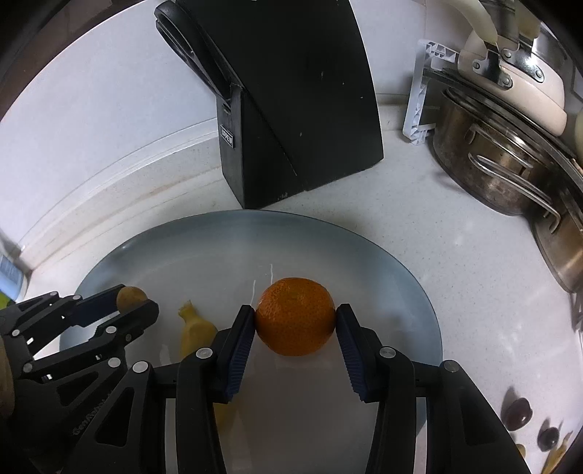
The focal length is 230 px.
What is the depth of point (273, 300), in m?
0.115
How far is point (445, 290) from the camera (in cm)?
15.3
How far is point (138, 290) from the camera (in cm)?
13.6
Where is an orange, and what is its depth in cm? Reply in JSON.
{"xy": [295, 315], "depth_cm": 10.8}
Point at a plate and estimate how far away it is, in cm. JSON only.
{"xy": [401, 277], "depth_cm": 13.6}
